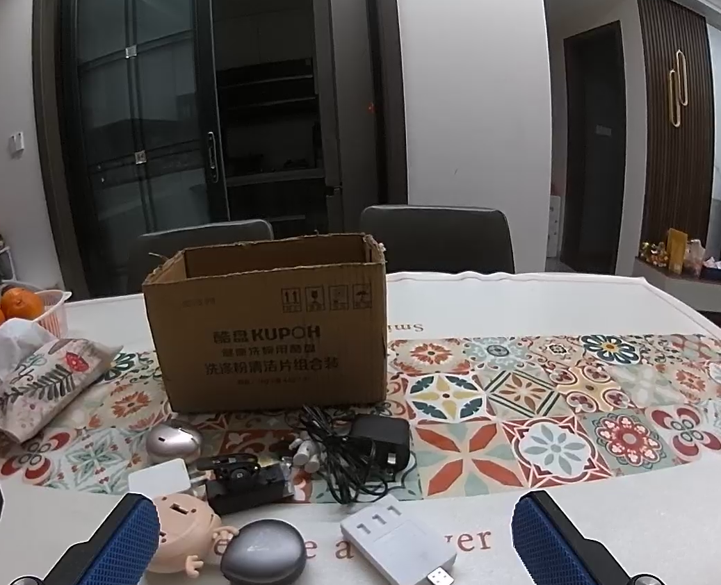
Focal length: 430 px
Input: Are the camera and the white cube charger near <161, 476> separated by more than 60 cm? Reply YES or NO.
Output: NO
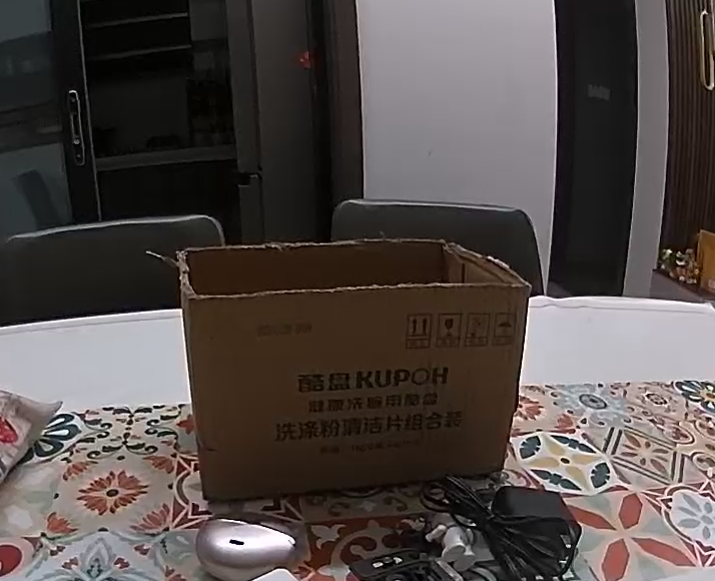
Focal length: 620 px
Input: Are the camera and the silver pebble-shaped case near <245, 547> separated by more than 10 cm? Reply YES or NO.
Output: YES
